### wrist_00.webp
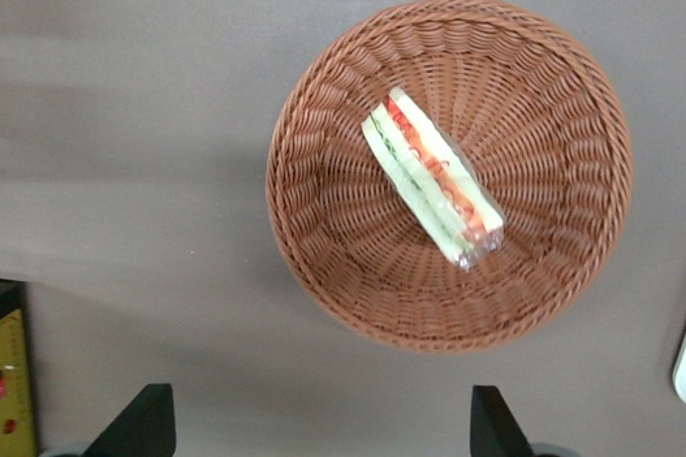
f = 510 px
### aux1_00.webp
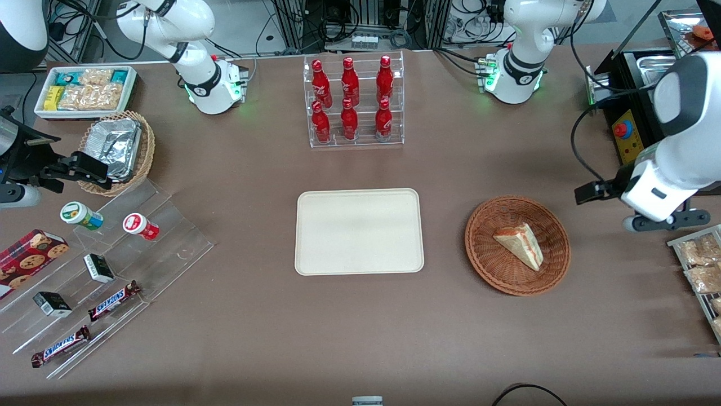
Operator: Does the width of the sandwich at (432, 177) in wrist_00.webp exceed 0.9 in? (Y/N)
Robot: Y
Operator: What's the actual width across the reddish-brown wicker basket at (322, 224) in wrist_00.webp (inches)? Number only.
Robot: 11.4
